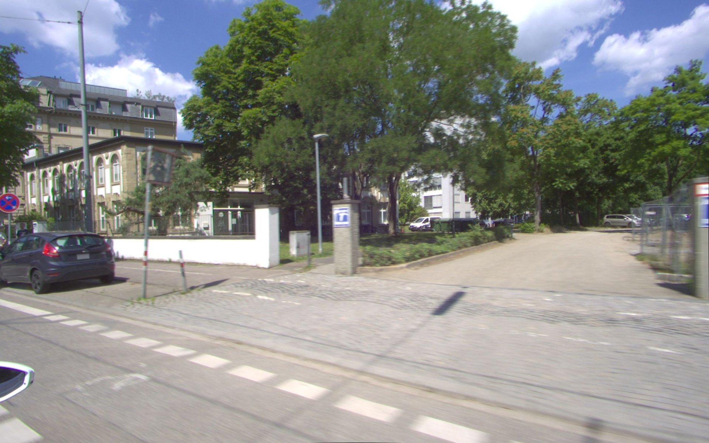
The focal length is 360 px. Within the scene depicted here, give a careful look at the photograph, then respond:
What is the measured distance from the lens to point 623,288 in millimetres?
7330

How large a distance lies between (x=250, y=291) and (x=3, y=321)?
4.07 meters

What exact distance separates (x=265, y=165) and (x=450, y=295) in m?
15.1

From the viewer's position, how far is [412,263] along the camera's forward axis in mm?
10947

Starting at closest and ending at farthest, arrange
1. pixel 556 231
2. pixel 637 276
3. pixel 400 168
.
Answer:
pixel 637 276 → pixel 400 168 → pixel 556 231

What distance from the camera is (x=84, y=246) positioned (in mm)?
9259

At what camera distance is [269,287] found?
846 cm

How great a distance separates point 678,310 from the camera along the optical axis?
5.66m

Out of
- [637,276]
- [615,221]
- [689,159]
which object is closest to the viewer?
[637,276]

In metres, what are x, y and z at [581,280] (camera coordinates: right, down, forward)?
(5.29, 1.18, 8.48)

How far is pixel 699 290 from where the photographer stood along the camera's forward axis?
622 cm

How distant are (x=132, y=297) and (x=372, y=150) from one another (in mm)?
10788

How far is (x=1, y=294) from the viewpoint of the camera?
346 inches

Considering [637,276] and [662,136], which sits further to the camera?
[662,136]

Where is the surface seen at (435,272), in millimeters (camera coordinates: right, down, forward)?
(2234, 1177, 9994)

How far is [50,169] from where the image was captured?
115ft

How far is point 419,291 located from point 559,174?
1108 inches

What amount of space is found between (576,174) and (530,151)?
4811 millimetres

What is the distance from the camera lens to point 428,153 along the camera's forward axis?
15770 millimetres

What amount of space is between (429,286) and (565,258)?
8308mm

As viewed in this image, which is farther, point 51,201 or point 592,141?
point 592,141

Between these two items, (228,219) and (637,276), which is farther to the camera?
(228,219)

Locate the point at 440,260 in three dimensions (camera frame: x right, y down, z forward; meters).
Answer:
(3.00, 1.08, 12.72)
